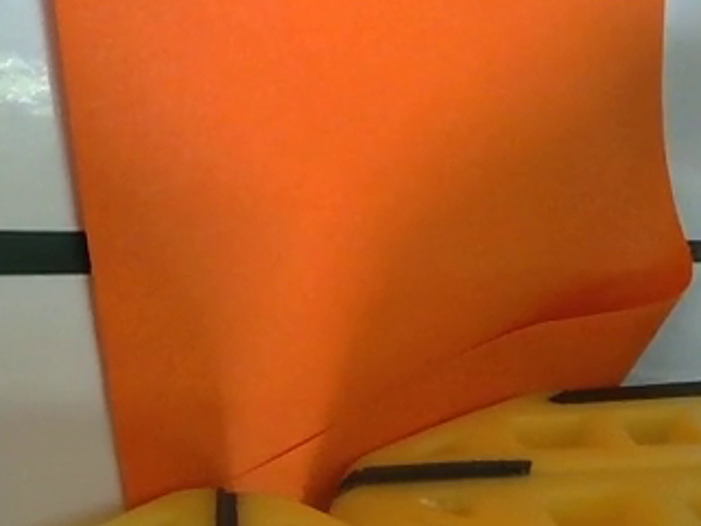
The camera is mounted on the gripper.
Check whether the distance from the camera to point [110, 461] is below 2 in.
No

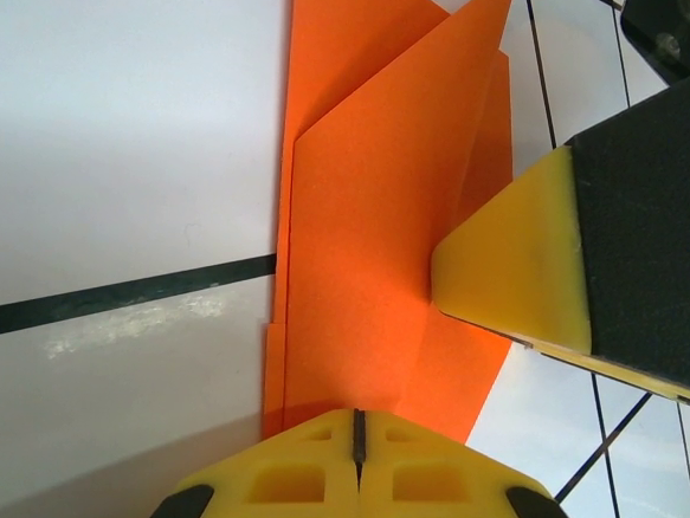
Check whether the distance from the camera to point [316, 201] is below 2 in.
No

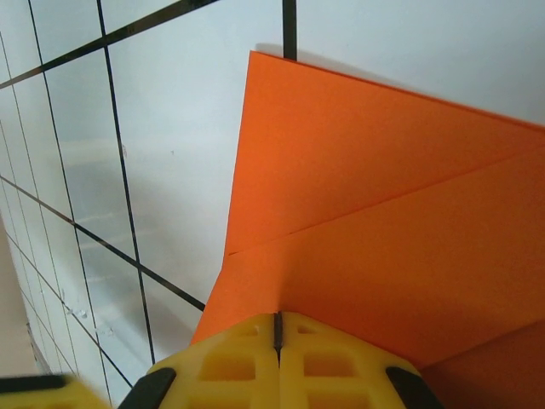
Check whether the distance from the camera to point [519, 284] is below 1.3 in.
No

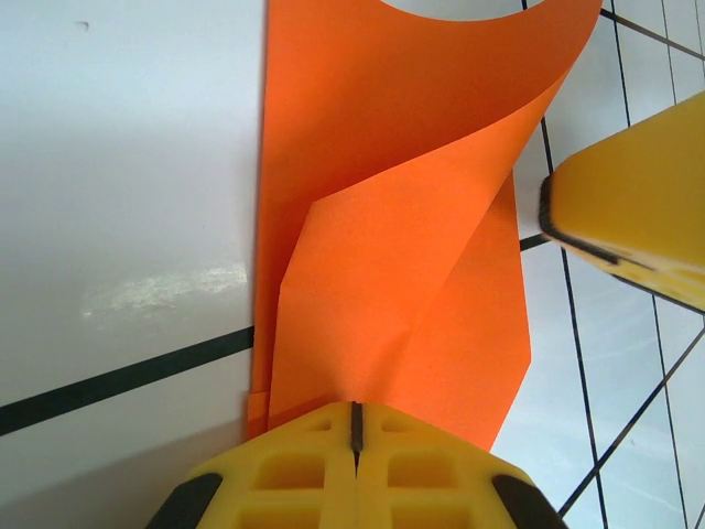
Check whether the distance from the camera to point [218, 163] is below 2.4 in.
No

